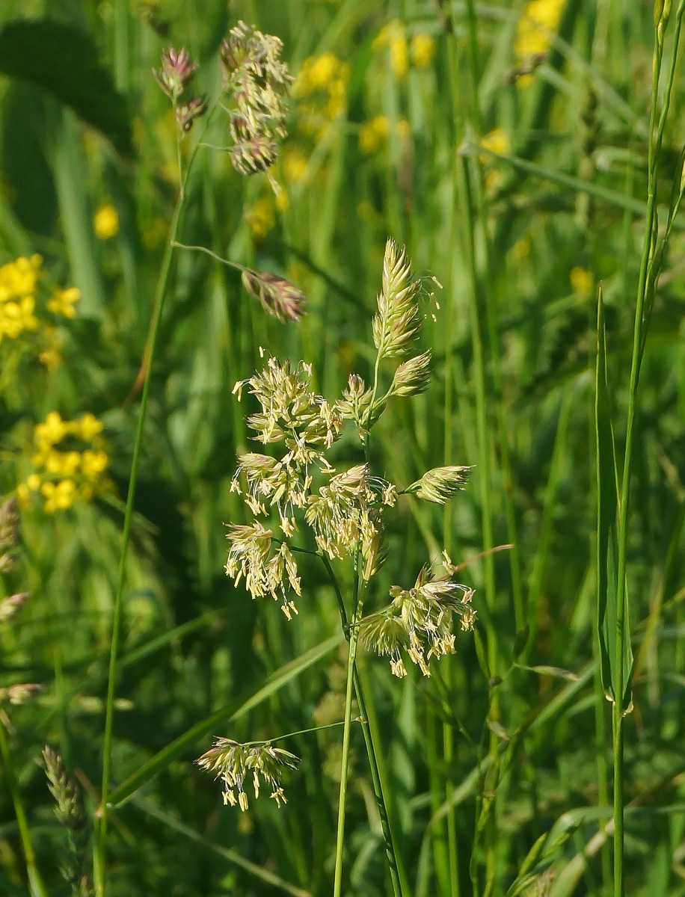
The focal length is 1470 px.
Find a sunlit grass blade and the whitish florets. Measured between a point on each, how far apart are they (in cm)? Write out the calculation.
Sunlit grass blade: at (609, 533), depth ≈ 26.0 cm
Whitish florets: at (254, 97), depth ≈ 26.0 cm
Gap across the image ≈ 10.0 cm
Depth gap = 26.0 - 26.0 = 0.0 cm
Straight-line distance = sqrt(gap across the image^2 + depth gap^2) = sqrt(10.0^2 + 0.0^2) = 10.0 cm
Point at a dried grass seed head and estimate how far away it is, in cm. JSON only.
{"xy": [246, 764], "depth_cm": 24.0}
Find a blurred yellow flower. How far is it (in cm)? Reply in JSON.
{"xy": [66, 463], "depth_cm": 40.2}
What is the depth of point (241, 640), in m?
0.39
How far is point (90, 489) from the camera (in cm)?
40.5
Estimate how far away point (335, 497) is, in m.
0.23
